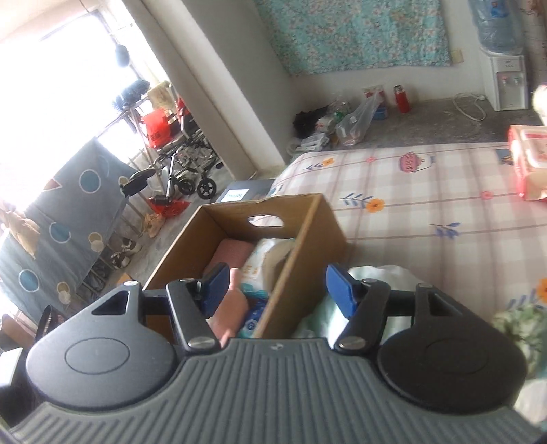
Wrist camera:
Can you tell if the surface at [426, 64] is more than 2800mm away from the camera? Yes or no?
no
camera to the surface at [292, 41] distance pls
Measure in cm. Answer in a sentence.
The camera is separated from the surface at [292, 41] by 157cm.
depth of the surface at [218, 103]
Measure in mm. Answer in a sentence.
In this image, the depth of the surface at [218, 103] is roughly 1602mm.
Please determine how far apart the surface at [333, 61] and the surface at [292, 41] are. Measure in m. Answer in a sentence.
The 3D distance between the surface at [333, 61] and the surface at [292, 41] comes to 0.33m.
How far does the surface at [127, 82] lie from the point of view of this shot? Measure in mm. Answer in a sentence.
The estimated depth of the surface at [127, 82] from the camera is 2190mm.
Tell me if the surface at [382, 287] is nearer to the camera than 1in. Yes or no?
no
